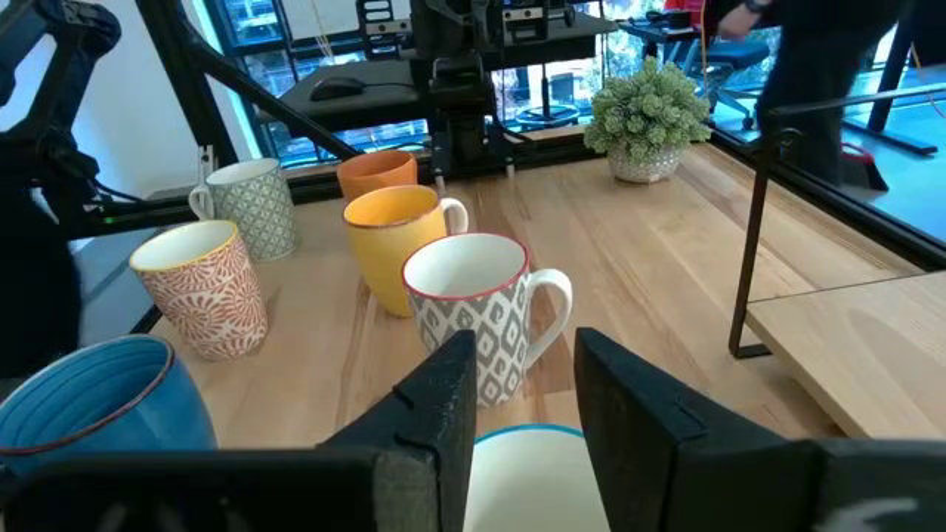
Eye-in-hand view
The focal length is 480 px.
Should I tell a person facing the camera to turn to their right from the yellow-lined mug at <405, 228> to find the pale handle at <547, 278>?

No

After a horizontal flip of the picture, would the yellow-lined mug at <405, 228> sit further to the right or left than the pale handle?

Right

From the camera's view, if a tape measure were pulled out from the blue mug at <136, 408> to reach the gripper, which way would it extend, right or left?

Right

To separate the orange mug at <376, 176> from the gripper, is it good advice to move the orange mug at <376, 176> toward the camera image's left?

Yes

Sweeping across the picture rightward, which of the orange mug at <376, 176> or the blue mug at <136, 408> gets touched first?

The blue mug

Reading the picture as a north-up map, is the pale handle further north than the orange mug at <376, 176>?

No

